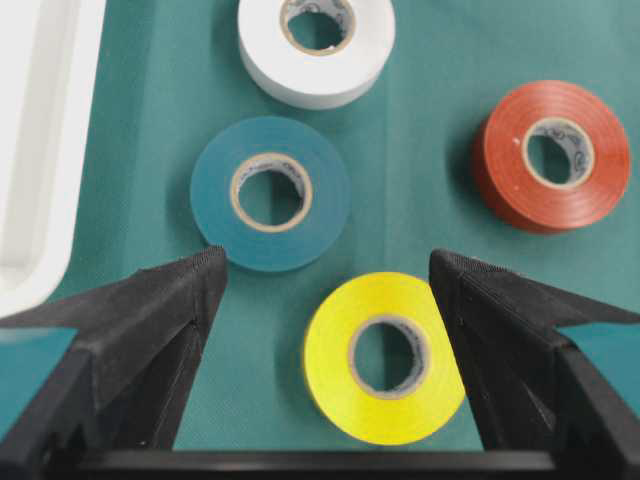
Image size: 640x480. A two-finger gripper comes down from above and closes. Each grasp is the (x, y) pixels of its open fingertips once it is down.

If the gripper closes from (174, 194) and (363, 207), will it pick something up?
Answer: Yes

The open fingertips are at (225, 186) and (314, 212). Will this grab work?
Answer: No

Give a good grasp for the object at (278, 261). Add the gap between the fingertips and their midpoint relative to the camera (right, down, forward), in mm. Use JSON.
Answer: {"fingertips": [[176, 175], [362, 223]], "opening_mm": 90, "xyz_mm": [-18, -17, 298]}

